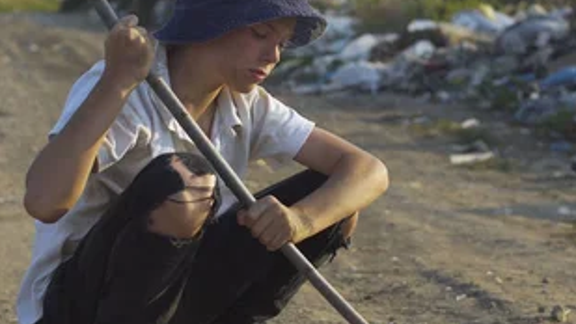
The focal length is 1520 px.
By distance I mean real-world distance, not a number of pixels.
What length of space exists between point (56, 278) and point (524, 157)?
25.3ft

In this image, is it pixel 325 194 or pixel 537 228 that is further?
pixel 537 228

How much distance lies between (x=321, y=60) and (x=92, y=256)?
13.6 metres

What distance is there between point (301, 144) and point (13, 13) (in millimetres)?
26867

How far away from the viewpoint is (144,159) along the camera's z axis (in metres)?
3.33

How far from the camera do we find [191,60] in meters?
3.35

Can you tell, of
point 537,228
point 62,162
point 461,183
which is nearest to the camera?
point 62,162

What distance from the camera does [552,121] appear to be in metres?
11.9

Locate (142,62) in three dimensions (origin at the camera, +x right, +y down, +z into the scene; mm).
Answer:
(-292, -200, 3050)

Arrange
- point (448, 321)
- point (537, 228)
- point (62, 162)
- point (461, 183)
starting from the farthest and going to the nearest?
point (461, 183)
point (537, 228)
point (448, 321)
point (62, 162)

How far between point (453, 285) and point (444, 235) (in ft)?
4.76

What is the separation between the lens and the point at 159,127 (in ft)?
10.9

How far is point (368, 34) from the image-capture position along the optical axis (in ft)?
59.3

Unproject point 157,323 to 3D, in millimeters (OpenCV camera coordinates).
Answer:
(-284, 351, 3305)

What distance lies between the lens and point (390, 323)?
17.0 feet

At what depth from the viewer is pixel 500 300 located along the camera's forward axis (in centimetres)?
551

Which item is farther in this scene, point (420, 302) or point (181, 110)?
point (420, 302)

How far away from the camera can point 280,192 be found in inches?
139

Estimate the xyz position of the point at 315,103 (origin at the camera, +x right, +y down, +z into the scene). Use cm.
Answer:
(27, -56, 1440)

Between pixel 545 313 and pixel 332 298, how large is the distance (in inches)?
79.0

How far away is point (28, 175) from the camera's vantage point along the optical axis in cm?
305

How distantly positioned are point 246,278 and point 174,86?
0.47m

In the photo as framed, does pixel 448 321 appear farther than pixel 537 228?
No
